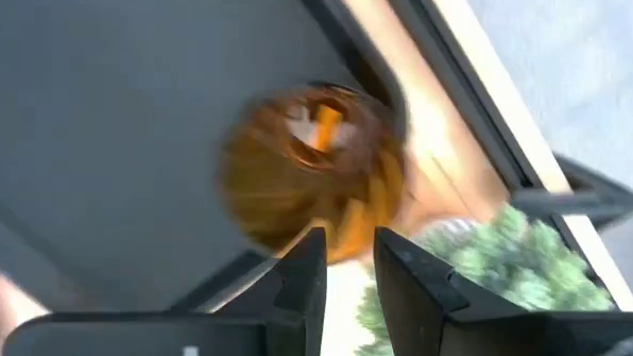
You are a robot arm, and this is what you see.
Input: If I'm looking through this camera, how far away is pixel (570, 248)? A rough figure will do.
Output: The camera is 11 in from pixel (570, 248).
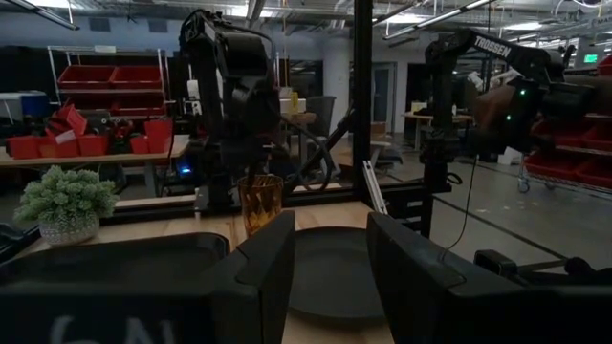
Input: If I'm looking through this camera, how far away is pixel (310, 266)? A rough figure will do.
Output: The camera is 19 in from pixel (310, 266).
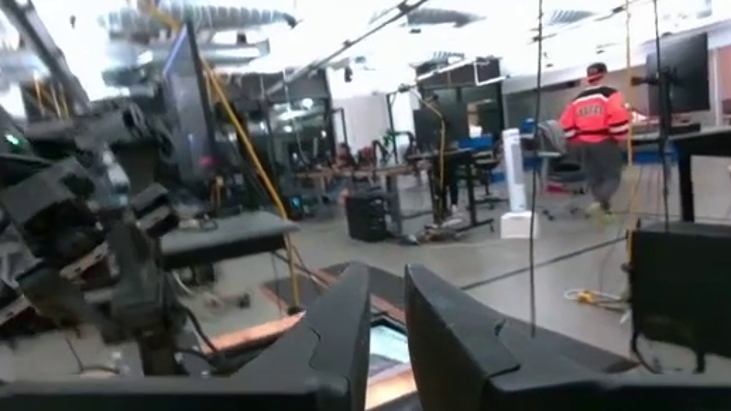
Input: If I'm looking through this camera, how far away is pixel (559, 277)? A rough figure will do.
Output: The camera is 128 in from pixel (559, 277).
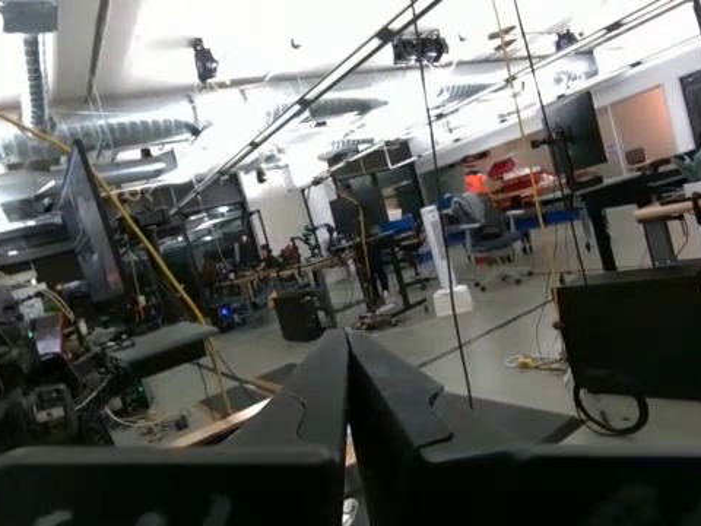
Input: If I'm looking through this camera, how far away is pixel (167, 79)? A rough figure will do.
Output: The camera is 155 in from pixel (167, 79).
